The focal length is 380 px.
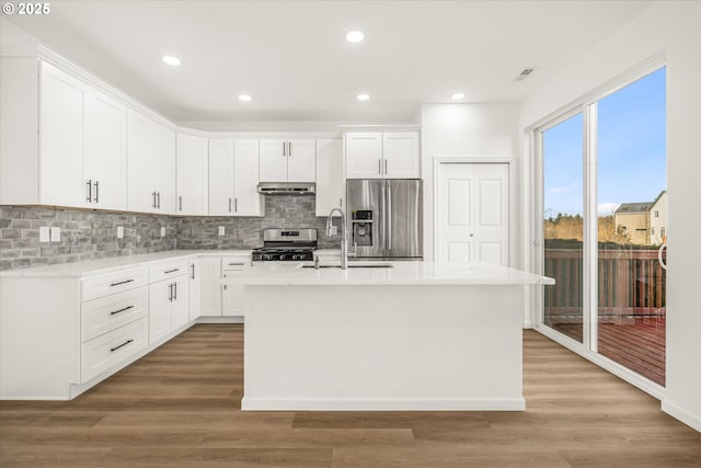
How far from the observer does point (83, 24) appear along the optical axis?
2824 mm

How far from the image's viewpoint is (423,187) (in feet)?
15.2

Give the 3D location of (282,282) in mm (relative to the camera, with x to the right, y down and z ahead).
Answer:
(-388, 273, 2146)

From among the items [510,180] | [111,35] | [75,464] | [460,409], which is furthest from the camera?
[510,180]

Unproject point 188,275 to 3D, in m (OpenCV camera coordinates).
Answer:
(-1.90, 0.49, 4.47)

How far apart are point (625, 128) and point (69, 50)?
15.3 feet

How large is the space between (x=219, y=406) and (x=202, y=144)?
3.49 metres

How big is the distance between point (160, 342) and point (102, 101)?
235 centimetres

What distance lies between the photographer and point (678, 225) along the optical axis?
235 centimetres

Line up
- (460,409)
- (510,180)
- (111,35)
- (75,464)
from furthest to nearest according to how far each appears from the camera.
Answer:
(510,180) > (111,35) > (460,409) > (75,464)

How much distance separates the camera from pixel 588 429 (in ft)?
7.36

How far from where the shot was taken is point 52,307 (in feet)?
8.61

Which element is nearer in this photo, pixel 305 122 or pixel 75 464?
pixel 75 464

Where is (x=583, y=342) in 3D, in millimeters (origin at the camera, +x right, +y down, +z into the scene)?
(2178, 1014, 3547)

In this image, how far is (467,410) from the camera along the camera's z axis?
245 cm

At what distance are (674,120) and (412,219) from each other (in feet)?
8.56

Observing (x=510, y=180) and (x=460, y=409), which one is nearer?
(x=460, y=409)

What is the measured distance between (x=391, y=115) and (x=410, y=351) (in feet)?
11.6

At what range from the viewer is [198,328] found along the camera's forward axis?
182 inches

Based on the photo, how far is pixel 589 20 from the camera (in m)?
2.81

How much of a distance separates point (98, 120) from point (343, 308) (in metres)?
2.65

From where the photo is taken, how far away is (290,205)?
5.32 m

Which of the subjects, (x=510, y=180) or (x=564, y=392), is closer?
(x=564, y=392)
